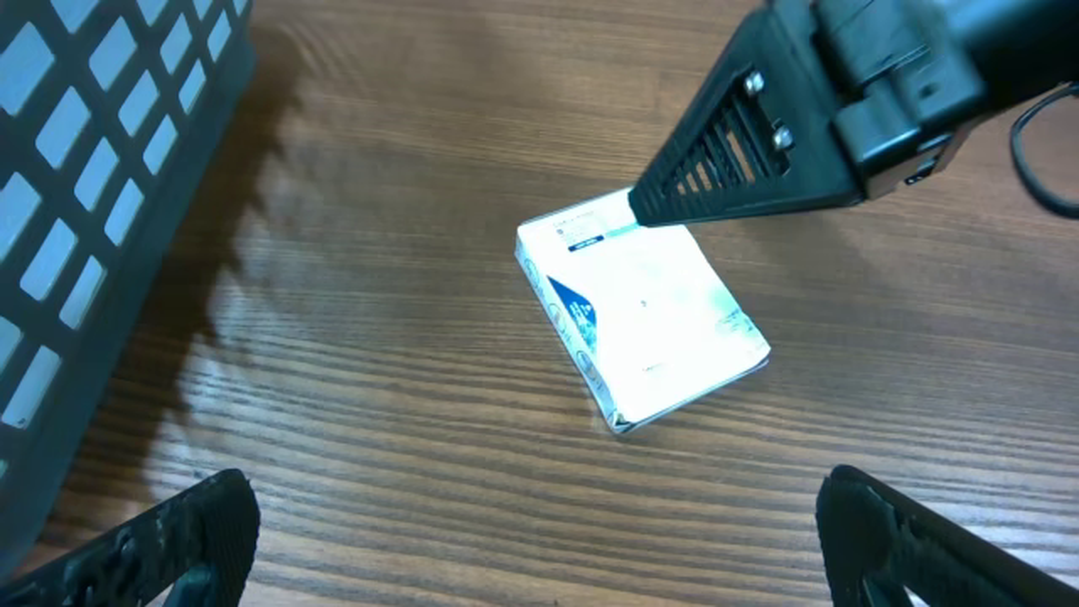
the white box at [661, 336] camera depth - 24.6 centimeters.
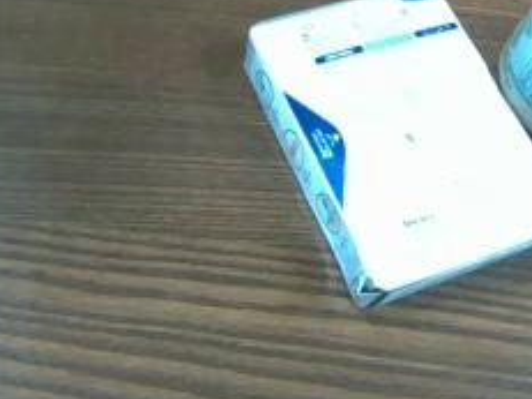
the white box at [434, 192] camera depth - 25.3 centimeters.
